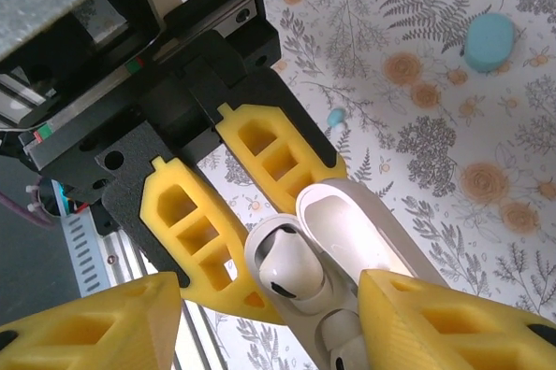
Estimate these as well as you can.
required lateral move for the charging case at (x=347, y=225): right
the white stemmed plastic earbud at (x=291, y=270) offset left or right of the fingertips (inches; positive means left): -0.2
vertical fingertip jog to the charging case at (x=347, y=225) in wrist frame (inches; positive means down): -0.6
